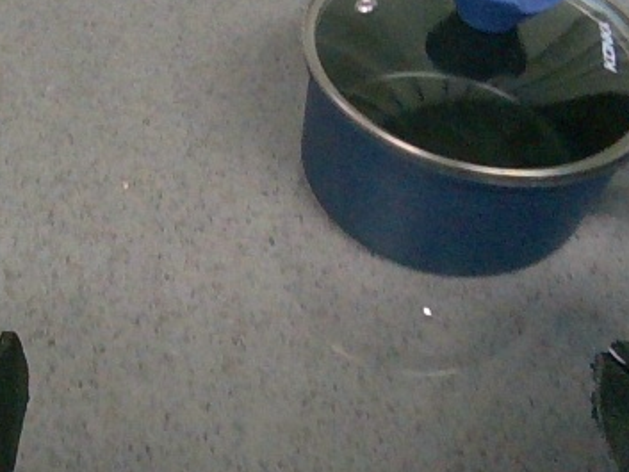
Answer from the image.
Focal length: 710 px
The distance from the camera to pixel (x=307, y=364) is 32.2 cm.
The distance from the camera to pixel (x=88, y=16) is 46.6 cm.
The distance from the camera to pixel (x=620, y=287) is 36.9 cm.
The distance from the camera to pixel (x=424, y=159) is 29.2 cm.
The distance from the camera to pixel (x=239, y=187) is 38.2 cm.
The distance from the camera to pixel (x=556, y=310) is 35.6 cm.
